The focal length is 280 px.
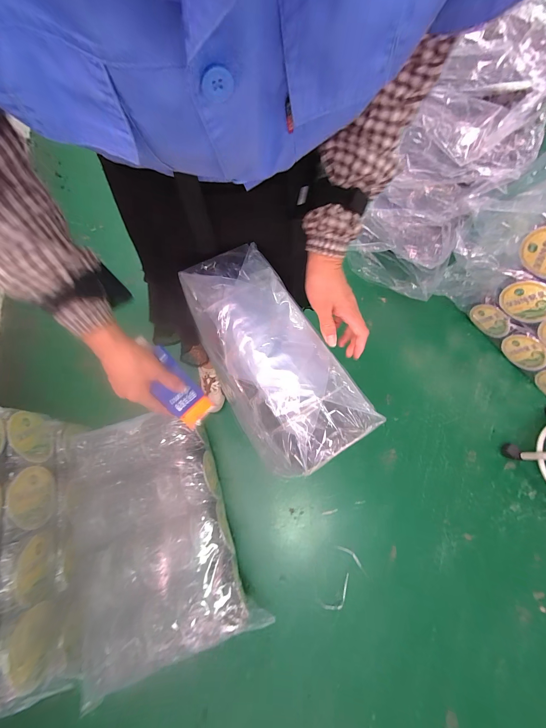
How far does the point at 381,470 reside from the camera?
0.992m

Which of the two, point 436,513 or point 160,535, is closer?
point 160,535

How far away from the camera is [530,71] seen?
71.9 centimetres

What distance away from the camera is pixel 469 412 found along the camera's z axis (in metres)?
1.047

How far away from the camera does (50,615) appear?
2.208 ft

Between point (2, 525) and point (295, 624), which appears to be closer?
point (2, 525)

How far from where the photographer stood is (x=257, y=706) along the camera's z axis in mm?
753

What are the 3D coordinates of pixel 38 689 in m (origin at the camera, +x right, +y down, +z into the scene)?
(-0.505, 0.702, 0.593)

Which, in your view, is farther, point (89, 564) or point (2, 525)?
point (89, 564)

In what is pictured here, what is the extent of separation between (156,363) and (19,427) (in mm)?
658

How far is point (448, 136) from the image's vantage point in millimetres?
887

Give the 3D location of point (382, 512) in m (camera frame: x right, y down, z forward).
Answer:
(0.375, 0.508, 0.941)

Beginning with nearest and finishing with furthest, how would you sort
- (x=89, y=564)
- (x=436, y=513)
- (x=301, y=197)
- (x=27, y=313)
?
1. (x=301, y=197)
2. (x=89, y=564)
3. (x=436, y=513)
4. (x=27, y=313)

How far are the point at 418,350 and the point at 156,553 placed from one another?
1182 mm

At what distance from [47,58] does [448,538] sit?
1272 mm

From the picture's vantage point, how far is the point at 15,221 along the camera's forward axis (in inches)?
10.66

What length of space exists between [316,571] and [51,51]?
1149 millimetres

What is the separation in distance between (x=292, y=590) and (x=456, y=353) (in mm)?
1071

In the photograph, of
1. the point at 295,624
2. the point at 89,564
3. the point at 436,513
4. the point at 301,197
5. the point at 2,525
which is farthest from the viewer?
the point at 436,513

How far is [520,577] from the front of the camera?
0.869 meters

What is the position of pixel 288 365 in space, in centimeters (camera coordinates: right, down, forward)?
(2.3, 0.2, 42.0)

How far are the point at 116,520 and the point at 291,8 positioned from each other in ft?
3.345

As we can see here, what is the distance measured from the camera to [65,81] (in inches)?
6.34
